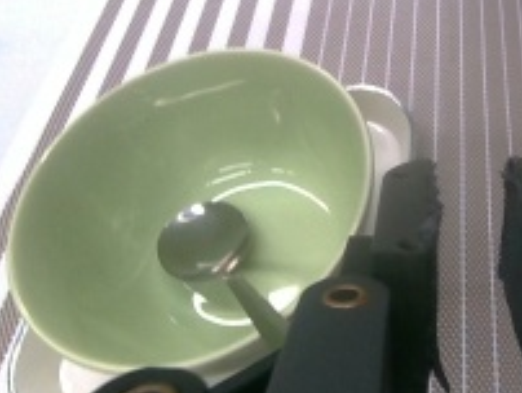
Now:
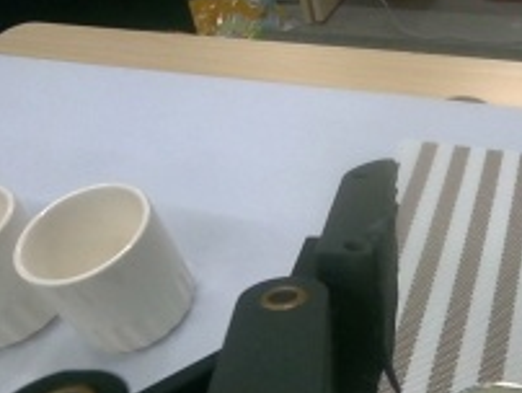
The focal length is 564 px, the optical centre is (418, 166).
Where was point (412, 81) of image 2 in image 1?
out of view
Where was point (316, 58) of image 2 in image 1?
out of view
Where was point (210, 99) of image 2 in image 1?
out of view
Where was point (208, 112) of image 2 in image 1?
out of view
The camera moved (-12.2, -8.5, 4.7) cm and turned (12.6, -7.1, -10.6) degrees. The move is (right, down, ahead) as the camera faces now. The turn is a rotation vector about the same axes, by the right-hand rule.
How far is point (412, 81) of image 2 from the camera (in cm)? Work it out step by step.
Same point in image 1: out of view, so can't triangulate
Estimated depth ~ 48.4 cm
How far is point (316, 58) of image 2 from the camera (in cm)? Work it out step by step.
Same point in image 1: out of view, so can't triangulate
Estimated depth ~ 52.1 cm
